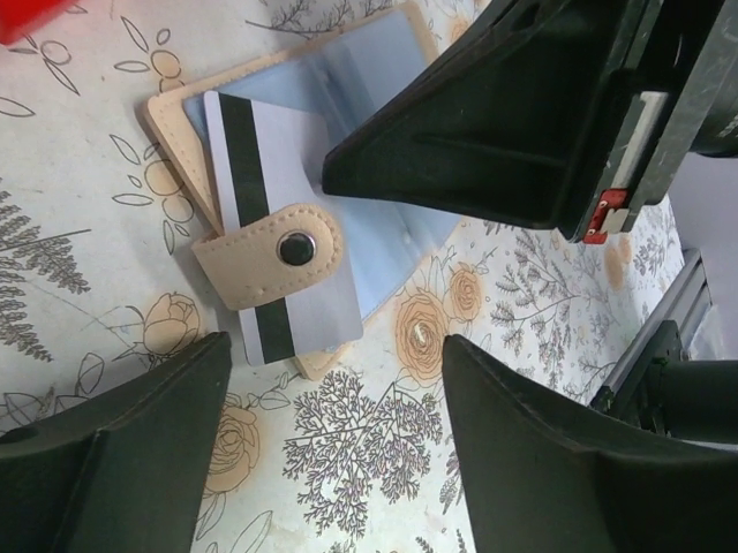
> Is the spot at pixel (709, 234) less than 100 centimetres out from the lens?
Yes.
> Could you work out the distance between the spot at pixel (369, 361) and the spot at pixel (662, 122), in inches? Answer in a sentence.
The 3D distance between the spot at pixel (369, 361) and the spot at pixel (662, 122) comes to 4.9 inches.
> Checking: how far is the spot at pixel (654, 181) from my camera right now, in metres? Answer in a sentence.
In this image, the depth of the spot at pixel (654, 181) is roughly 0.152 metres.
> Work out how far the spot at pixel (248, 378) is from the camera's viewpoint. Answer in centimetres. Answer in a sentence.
The camera is separated from the spot at pixel (248, 378) by 15.6 centimetres.
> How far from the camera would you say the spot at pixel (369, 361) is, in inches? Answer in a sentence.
Along the camera's viewing axis, the spot at pixel (369, 361) is 7.7 inches out.
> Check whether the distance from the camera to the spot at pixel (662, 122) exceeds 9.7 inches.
No.
